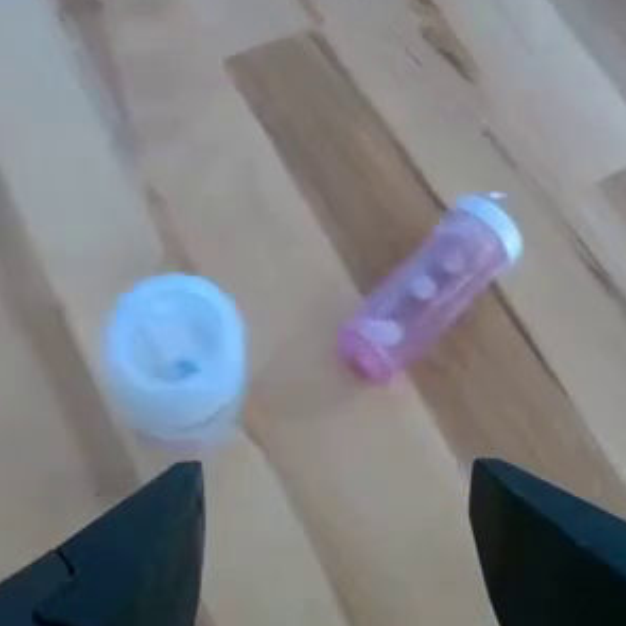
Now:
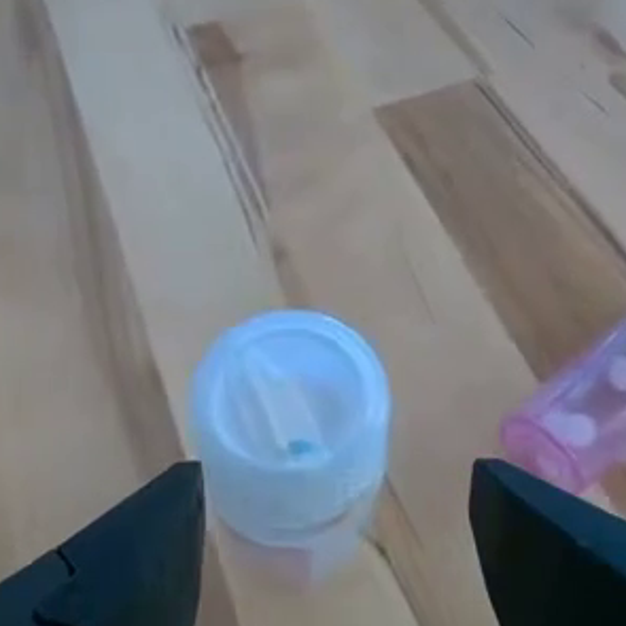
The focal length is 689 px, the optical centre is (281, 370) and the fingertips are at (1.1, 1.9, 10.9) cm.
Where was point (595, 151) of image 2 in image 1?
[407, 97]
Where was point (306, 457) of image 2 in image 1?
[190, 378]
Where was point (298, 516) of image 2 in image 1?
[186, 418]
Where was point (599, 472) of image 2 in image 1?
[405, 363]
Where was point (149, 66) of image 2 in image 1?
[16, 13]
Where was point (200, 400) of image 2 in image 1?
[108, 344]
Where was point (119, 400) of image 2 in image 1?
[26, 329]
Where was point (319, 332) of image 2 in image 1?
[195, 291]
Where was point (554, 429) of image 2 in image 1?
[373, 334]
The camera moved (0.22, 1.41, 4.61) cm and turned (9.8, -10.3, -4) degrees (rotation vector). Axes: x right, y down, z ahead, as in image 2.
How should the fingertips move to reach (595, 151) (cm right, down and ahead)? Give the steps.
In image 1: (407, 97)
Lens distortion: small
Corrected for the turn = (407, 97) rotated by (-9.8, 10.3, 4) degrees = (546, 229)
Disparity in y = 229 - 151 = 78 px
Pixels from centre = 229 - 370 = -141 px
Depth = (focal length * move down - pixels from centre * move ahead) / disparity = (689 * 1.41 - (-141) * 4.61) / 78 = (971.49 - (-650.01)) / 78 = 1621.5 / 78 = 20.8 cm
Right of the camera = (x - centre x) * depth / focal length = (595 - 281) * 20.8 / 689 = 9.5 cm
Down from the camera = (y - centre y) * depth / focal length = (151 - 370) * 20.8 / 689 = -6.6 cm
From the fingertips = (right, down, depth) - fingertips = (9.5, -6.6, 20.8) - (1.1, 1.9, 10.9) = (8.4, -8.5, 9.9) cm
Between the fingers? no
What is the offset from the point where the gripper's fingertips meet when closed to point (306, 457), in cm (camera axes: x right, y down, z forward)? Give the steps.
In image 1: (190, 378)
Lens distortion: small
Corrected for the turn = (190, 378) rotated by (-9.8, 10.3, 4) degrees = (310, 495)
Disparity in y = 495 - 457 = 38 px
Pixels from centre = 495 - 370 = 125 px
Depth = (focal length * move down - pixels from centre * move ahead) / disparity = (689 * 1.41 - 125 * 4.61) / 38 = (971.49 - 576.25) / 38 = 395.24 / 38 = 10.4 cm
Right of the camera = (x - centre x) * depth / focal length = (306 - 281) * 10.4 / 689 = 0.4 cm
Down from the camera = (y - centre y) * depth / focal length = (457 - 370) * 10.4 / 689 = 1.3 cm
From the fingertips = (right, down, depth) - fingertips = (0.4, 1.3, 10.4) - (1.1, 1.9, 10.9) = (-0.7, -0.6, -0.5) cm
Between the fingers? yes
